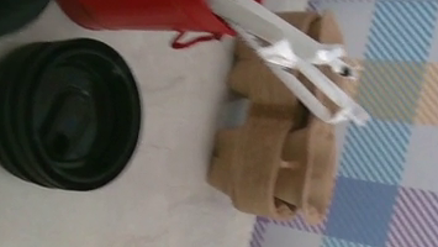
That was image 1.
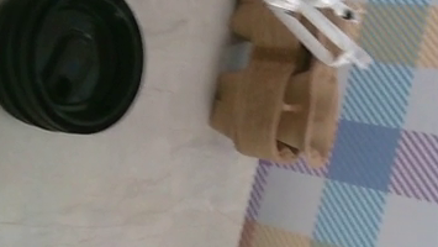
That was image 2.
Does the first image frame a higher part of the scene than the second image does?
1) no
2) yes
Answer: 2
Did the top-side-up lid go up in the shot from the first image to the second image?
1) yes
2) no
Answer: 1
